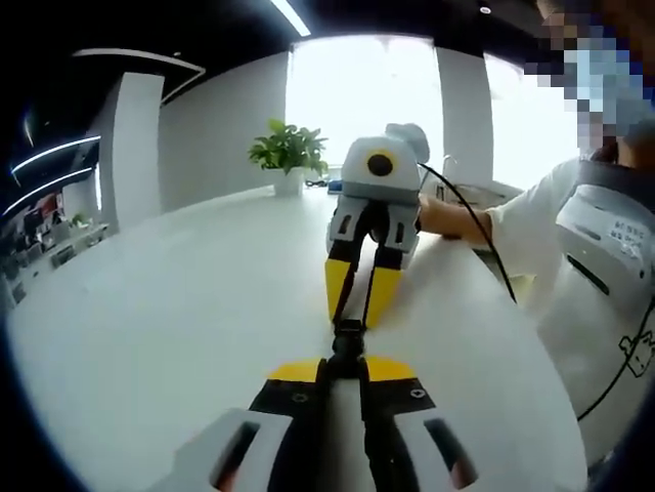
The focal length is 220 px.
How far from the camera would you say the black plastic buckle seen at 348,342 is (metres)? 0.131 m
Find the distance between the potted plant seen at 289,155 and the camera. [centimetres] 85.9 cm
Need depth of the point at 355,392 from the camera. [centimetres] 11.1 cm
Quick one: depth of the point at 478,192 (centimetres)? 183.4 cm
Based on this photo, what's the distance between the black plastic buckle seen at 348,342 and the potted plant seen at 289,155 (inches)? 35.8 in
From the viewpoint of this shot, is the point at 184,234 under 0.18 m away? No
